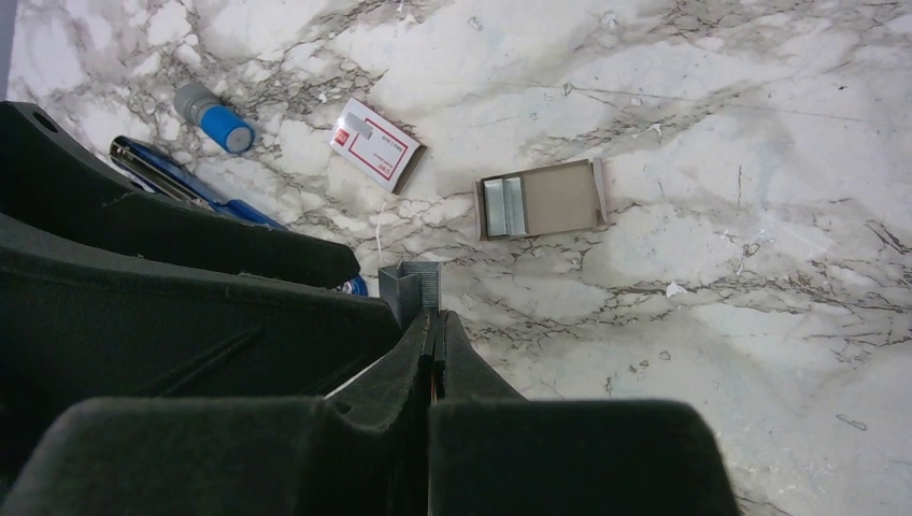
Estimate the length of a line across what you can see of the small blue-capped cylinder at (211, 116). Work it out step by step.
Real size: about 7.0 cm
Edge pixels: (179, 88), (247, 148)
Apparent size = sqrt((247 - 179)^2 + (148 - 88)^2) = 91 px
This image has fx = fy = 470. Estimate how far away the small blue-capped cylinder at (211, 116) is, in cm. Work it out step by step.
Depth = focal length * real size / apparent size = 470 * 7.0 / 91 = 36.2 cm
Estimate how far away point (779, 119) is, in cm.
23.9
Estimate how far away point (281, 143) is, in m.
0.369
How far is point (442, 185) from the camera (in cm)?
31.3
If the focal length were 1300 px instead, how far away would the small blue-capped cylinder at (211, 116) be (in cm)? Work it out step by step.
Depth = focal length * real size / apparent size = 1300 * 7.0 / 91 = 100.0 cm
